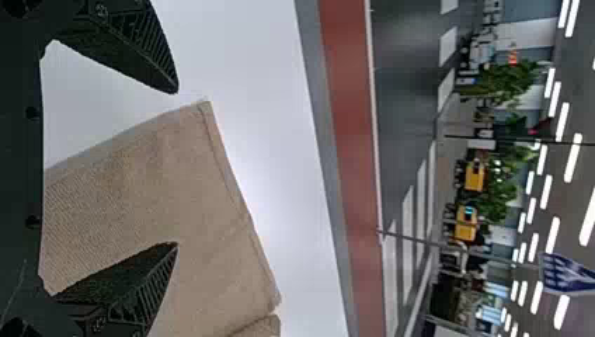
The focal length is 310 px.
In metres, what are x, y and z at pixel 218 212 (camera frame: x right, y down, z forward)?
(-0.090, 0.052, 0.344)

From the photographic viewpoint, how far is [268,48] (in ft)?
1.27

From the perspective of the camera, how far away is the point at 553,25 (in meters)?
9.43

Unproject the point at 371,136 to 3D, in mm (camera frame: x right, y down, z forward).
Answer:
(744, -307, 3078)

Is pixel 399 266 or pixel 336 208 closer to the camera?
pixel 336 208

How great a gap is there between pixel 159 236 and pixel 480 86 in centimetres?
891.9

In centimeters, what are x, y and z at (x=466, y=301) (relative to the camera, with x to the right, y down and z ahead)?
(465.8, 369.5, 830.3)

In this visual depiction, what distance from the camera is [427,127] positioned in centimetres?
526.7

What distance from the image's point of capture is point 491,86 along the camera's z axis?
24.596 ft

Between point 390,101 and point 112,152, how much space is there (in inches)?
139.16

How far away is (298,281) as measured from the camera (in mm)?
520

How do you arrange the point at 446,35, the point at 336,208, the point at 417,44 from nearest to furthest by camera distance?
the point at 336,208, the point at 417,44, the point at 446,35

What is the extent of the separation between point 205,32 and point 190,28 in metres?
0.02

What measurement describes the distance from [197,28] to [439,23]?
6.10m

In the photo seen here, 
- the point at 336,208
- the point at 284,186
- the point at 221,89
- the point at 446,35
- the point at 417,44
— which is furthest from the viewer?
the point at 446,35

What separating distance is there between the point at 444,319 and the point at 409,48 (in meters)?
7.11

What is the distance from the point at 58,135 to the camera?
0.700 ft

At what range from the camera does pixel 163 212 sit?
0.943ft

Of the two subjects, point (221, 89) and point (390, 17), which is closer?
point (221, 89)

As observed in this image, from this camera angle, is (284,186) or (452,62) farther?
(452,62)

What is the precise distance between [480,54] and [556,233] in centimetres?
491.5

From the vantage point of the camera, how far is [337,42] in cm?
226.9

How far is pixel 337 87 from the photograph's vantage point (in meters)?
2.35
